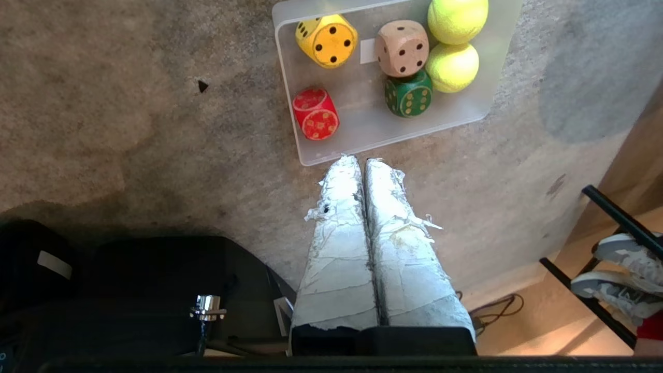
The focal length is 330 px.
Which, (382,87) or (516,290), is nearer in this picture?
(382,87)

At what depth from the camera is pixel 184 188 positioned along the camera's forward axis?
488mm

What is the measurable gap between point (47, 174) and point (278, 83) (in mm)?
310

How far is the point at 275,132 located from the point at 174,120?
0.13 metres

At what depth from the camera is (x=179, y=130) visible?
422mm

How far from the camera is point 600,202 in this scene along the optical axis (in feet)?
2.87

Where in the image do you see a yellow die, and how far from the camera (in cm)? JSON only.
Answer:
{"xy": [327, 41], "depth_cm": 34.2}

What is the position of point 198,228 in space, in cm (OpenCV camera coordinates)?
(-22.4, 6.6, 55.4)

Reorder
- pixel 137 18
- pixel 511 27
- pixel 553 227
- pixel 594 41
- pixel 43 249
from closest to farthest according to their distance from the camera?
pixel 137 18 → pixel 511 27 → pixel 43 249 → pixel 594 41 → pixel 553 227

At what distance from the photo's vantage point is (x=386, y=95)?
45.8 centimetres

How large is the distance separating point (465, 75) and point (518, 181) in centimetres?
45.8

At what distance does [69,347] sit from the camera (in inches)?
12.65

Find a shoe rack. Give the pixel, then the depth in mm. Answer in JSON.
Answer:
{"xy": [623, 219], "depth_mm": 822}

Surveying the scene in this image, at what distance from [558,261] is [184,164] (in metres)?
1.40

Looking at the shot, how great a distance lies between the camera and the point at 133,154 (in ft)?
1.40

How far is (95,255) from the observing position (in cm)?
45.8

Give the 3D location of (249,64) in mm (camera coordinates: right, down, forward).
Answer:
(-97, -147, 391)

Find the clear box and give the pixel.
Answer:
(363, 136)

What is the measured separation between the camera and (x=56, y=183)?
1.385 ft

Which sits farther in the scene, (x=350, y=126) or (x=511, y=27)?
(x=350, y=126)

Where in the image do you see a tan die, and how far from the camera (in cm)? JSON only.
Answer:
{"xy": [402, 48], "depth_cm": 37.5}
